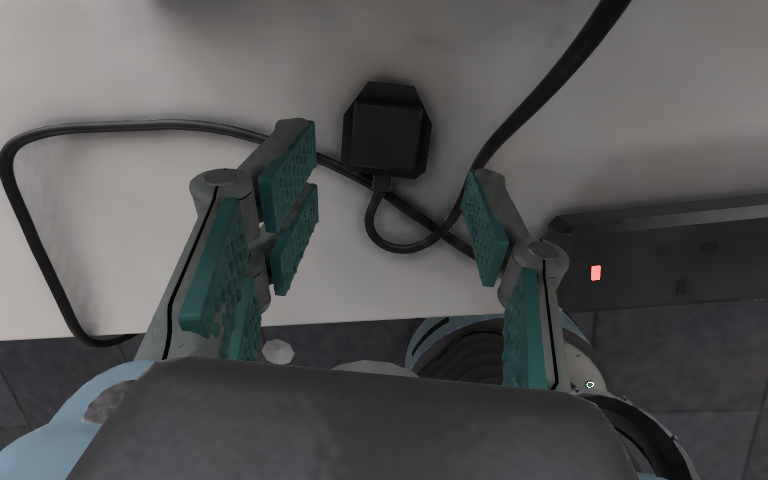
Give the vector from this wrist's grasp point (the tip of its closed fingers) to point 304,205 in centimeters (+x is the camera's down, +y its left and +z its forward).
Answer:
(0.1, 3.1, 0.2)

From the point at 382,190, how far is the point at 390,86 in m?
0.055

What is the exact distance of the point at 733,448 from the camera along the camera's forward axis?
1.134 metres

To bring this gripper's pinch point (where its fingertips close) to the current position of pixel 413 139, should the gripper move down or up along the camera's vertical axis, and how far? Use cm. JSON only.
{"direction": "up", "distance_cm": 3.9}

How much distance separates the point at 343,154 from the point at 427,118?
5.0 centimetres

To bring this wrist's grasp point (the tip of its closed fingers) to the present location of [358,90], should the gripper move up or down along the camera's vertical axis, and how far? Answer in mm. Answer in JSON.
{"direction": "up", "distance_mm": 72}

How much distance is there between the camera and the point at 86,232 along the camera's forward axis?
25.0 centimetres

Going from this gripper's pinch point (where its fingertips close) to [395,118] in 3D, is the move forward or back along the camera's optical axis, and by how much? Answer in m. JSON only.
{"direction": "forward", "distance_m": 0.055}

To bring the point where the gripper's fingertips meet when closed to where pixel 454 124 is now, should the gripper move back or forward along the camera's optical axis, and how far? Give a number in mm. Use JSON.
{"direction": "forward", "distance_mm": 76}

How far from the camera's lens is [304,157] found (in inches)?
4.89

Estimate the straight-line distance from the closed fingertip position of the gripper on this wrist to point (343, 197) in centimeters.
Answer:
10.0

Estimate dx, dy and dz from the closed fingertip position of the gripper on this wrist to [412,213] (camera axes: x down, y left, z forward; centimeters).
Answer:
(-0.2, -1.6, 8.8)

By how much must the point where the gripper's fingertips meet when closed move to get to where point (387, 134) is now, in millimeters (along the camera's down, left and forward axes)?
(-42, 0, 58)

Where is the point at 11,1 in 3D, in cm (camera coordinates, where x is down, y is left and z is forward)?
(-13.7, 21.4, 20.7)

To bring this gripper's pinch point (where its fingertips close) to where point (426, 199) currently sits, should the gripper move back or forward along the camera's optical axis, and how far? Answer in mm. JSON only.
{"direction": "forward", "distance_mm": 91}

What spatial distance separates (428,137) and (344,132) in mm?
46

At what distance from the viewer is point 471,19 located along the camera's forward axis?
19.1cm

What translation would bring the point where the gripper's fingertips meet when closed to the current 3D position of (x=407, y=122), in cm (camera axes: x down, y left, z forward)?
(-4.7, -1.0, 5.5)

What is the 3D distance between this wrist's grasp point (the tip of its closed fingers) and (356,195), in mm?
97

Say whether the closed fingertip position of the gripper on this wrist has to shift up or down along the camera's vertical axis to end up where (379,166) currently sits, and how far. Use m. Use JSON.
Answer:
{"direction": "up", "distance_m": 0.026}
